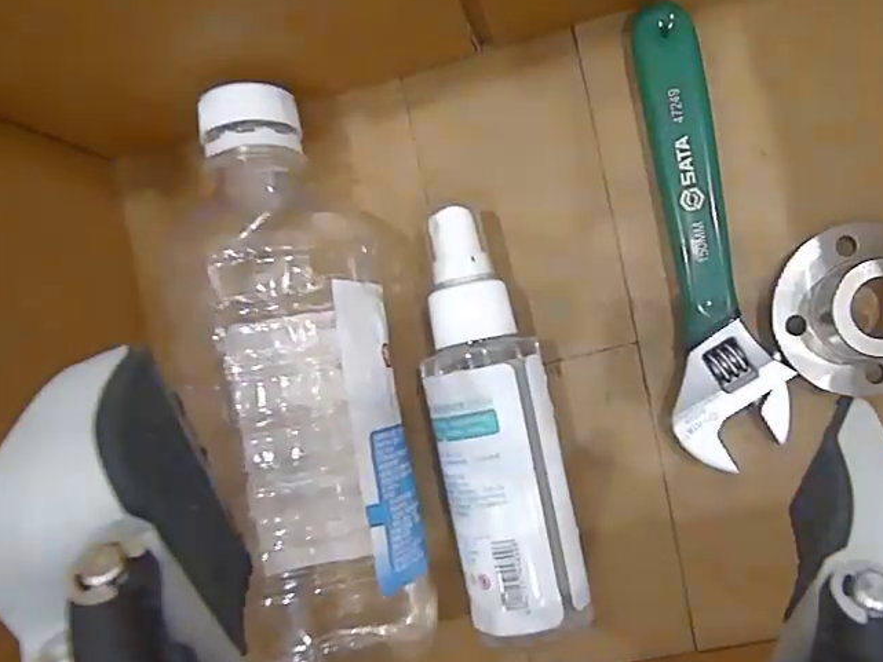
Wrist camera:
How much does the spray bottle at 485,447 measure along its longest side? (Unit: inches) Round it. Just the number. 5
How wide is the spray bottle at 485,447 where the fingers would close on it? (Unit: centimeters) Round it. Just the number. 4
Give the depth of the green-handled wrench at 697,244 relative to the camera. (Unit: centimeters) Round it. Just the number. 21
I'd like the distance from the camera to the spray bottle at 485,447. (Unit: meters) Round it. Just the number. 0.20
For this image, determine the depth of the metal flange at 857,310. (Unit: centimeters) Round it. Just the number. 22
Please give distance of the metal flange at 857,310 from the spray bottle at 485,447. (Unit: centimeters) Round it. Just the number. 13
